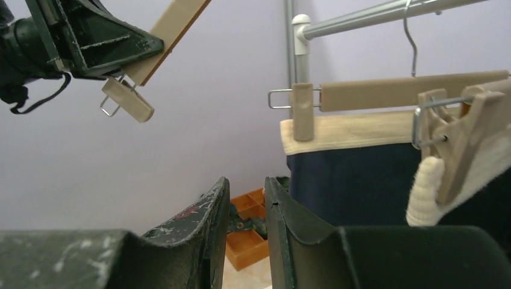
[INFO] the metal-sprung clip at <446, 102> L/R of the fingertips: Right.
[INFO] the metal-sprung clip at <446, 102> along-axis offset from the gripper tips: 0.01 metres.
